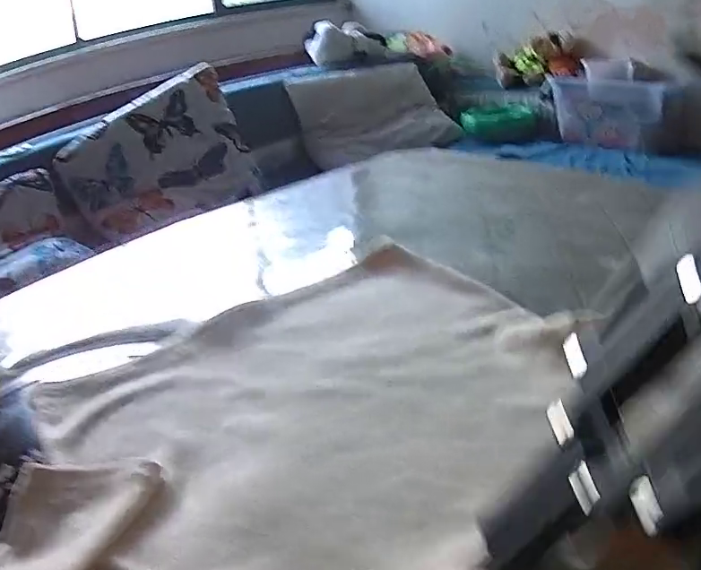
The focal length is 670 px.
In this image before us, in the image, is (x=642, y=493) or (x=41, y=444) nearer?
(x=642, y=493)

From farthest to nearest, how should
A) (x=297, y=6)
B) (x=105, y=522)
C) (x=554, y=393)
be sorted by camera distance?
(x=297, y=6), (x=554, y=393), (x=105, y=522)

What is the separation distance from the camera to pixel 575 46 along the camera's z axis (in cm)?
239.4

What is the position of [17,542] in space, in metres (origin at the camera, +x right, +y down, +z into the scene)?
(-0.153, 0.107, 0.257)

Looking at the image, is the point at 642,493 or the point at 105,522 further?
the point at 105,522

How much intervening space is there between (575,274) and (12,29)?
288.0cm

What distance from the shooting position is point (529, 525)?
0.598 ft

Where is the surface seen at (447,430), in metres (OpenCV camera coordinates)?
(0.043, 0.064, 0.285)

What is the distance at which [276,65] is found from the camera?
8.924 ft

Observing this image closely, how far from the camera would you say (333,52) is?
8.509 ft

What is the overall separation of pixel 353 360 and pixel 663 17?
7.410 ft

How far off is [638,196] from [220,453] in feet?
1.578

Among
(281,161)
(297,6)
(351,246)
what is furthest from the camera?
(297,6)

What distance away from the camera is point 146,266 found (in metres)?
0.600

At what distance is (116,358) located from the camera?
43.1cm

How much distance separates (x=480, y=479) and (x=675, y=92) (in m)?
2.111

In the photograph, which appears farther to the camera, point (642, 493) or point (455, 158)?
point (455, 158)

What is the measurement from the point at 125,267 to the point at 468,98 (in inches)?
90.38

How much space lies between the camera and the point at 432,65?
2771 mm

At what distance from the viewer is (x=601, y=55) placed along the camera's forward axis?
231.5 cm

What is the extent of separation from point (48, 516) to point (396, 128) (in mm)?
2282

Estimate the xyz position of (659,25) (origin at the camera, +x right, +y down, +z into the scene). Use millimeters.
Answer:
(1052, -986, 2079)

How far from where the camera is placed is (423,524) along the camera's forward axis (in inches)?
9.14
